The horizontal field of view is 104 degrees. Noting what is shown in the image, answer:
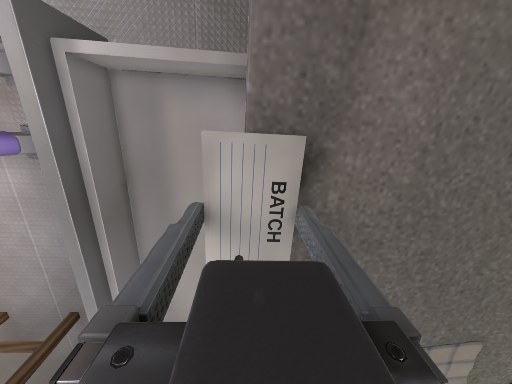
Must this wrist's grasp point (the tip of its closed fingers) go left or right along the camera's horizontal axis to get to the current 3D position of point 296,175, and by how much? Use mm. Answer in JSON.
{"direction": "right", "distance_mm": 36}

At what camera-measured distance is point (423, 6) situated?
14.9 centimetres

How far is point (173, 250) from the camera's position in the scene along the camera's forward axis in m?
0.102

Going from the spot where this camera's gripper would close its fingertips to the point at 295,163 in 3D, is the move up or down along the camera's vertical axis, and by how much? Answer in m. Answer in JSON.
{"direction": "up", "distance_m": 0.039}

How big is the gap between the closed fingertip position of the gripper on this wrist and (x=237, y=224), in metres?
0.015

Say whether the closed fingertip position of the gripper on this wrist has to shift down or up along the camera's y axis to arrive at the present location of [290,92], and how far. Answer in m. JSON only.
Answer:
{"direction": "up", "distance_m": 0.099}

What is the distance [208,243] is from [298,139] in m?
0.113

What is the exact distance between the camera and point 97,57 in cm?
22.1

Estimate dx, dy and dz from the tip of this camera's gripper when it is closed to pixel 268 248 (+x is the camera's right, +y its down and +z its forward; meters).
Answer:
(0.016, 0.033, 0.010)

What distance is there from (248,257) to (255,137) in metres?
0.105

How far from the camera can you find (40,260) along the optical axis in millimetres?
1200

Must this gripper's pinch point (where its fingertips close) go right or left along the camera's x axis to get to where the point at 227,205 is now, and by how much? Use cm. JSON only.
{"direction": "left", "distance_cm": 1.9}

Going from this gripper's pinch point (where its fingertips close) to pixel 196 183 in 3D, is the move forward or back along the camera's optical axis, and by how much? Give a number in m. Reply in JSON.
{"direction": "forward", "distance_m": 0.165}

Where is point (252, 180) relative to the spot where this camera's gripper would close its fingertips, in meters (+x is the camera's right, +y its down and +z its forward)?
(0.002, -0.027, -0.012)

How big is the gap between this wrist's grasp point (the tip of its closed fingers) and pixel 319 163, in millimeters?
79

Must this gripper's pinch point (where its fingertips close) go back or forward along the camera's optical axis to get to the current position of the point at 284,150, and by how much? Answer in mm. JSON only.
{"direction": "back", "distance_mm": 19}

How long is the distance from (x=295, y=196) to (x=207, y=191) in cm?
7.1

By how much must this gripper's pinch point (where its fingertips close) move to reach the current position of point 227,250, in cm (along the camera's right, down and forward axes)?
(-2.1, 3.4, 0.8)

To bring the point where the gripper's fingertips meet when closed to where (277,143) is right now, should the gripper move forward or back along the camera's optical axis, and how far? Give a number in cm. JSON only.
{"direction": "back", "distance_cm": 2.1}

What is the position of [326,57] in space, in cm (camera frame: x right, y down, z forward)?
(5.5, -10.6, 15.7)
